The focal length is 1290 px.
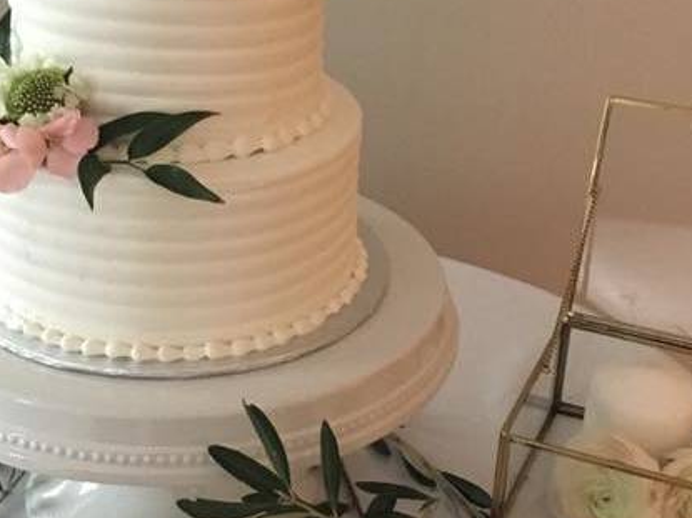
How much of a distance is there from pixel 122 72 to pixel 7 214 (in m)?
0.13

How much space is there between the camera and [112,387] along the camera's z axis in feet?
2.77

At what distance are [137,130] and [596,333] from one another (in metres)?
0.57

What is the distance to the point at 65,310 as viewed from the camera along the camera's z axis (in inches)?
34.3

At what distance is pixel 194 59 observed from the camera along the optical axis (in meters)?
0.81

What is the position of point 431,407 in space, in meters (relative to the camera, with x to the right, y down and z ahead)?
(0.08, 0.14, 1.20)

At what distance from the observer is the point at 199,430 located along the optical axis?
83cm

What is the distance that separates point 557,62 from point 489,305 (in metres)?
0.33

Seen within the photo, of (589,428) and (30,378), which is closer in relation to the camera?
(30,378)

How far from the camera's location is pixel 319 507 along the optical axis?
88 centimetres

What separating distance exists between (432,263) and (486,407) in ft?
0.73

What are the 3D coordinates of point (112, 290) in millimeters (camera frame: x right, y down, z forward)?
(-155, 21, 850)

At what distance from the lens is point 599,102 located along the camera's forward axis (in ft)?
5.06

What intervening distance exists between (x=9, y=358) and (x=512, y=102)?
84cm

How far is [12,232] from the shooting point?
865 millimetres

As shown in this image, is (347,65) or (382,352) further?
(347,65)

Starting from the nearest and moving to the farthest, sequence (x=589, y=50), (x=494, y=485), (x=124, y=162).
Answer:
(x=124, y=162) < (x=494, y=485) < (x=589, y=50)

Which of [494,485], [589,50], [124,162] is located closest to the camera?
[124,162]

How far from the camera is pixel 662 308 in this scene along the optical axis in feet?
4.76

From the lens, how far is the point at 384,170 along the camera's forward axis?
1582mm

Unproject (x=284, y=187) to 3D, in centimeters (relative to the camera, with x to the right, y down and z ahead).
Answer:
(-4, -5, 85)

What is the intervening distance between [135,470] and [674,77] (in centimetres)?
94

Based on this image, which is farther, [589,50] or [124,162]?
[589,50]
